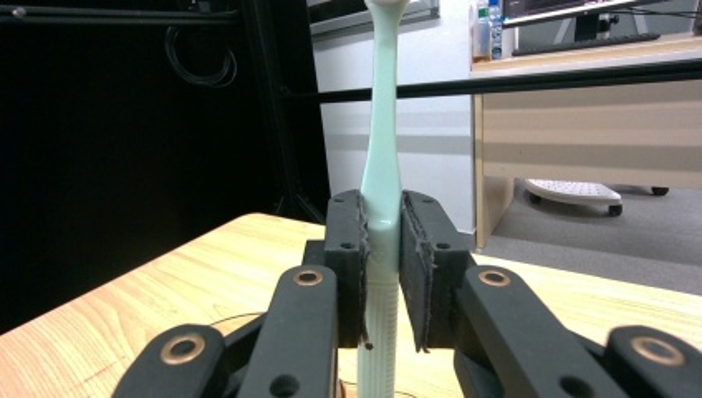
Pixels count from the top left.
Give me the depth of the toothbrush. [metres] Use a full sentence.
The z-distance from the camera to the toothbrush is 0.101 meters.
Depth of the point at (x=441, y=184) from the viewer? [metres] Use a full sentence.
The point at (x=441, y=184) sits 1.445 meters from the camera.
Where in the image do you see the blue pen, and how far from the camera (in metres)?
I don't see a blue pen.
